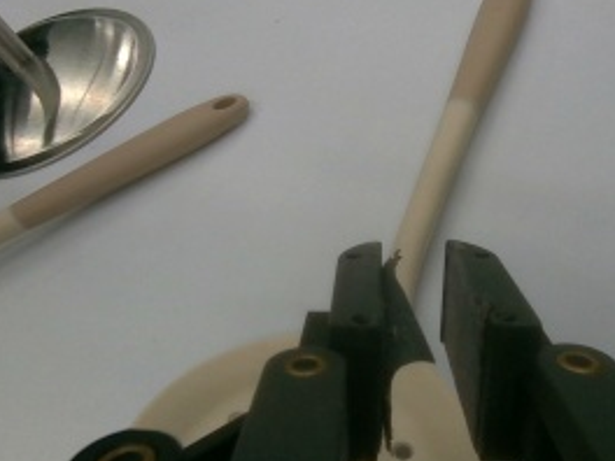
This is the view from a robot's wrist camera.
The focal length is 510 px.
<question>camera to the skimmer @ (x=434, y=203) distance pls
A) 56 millimeters
B) 106 millimeters
C) 204 millimeters</question>
<answer>C) 204 millimeters</answer>
<question>distance from the spot at pixel (x=283, y=12) to the skimmer @ (x=434, y=203)?
A) 359 millimeters
B) 187 millimeters
C) 692 millimeters</question>
<answer>B) 187 millimeters</answer>
<question>How far does the spot at pixel (x=343, y=161) lie from the point of view of this shot?
A) 246 millimeters
B) 469 millimeters</question>
<answer>A) 246 millimeters</answer>
<question>Estimate depth: the spot at pixel (x=185, y=89).
A) 156 millimeters
B) 1183 millimeters
C) 307 millimeters
D) 603 millimeters</question>
<answer>C) 307 millimeters</answer>
<question>Given the spot at pixel (x=283, y=12) and the spot at pixel (x=245, y=373), return the one closer to the camera.
A) the spot at pixel (x=245, y=373)
B) the spot at pixel (x=283, y=12)</question>
<answer>A) the spot at pixel (x=245, y=373)</answer>
<question>Which is nearer to us in this shot, the spot at pixel (x=331, y=408) or the spot at pixel (x=352, y=140)?
A) the spot at pixel (x=352, y=140)
B) the spot at pixel (x=331, y=408)</question>
<answer>B) the spot at pixel (x=331, y=408)</answer>
<question>please estimate depth for the spot at pixel (x=553, y=266)
A) 185 millimeters
B) 346 millimeters</question>
<answer>A) 185 millimeters</answer>
